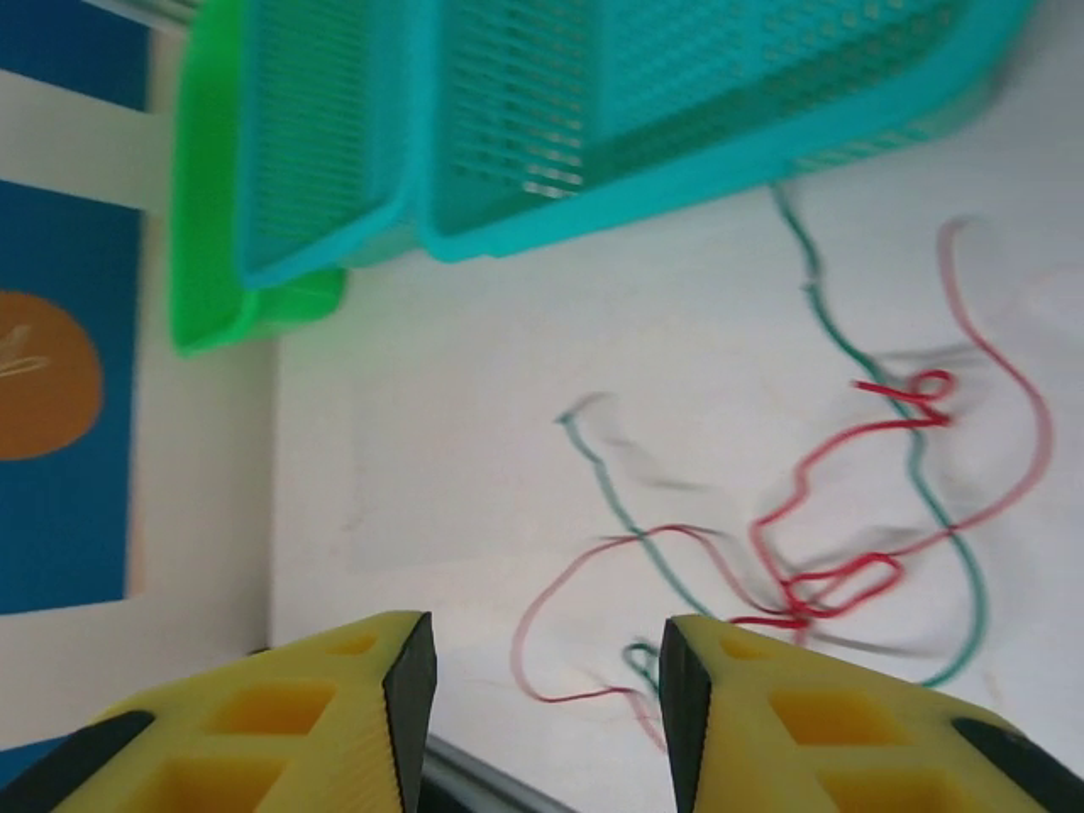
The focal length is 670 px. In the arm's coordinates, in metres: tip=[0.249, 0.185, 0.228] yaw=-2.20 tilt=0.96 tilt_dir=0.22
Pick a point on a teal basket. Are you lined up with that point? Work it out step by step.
Teal basket: at (581, 117)
Spot straight below the gripper: (982, 543)
Offset right in the image: about -0.178 m
Offset up in the image: about 0.227 m
Image right, in the arm's axes = (cos(yaw), sin(yaw)) = (cos(-2.20), sin(-2.20)) = (-0.589, -0.808)
Image up, in the arm's axes = (-sin(yaw), cos(yaw)) = (0.808, -0.589)
Move = offset right * image right + offset up * image up = -0.178 * (-0.589, -0.808) + 0.227 * (0.808, -0.589) = (0.288, 0.010) m
New position = tip + move = (0.249, 0.185) + (0.288, 0.010) = (0.537, 0.195) m
Length of the move = sqrt(0.288^2 + 0.010^2) = 0.288 m
Lined up (within 0.02 m)? 0.288 >= 0.02, so no
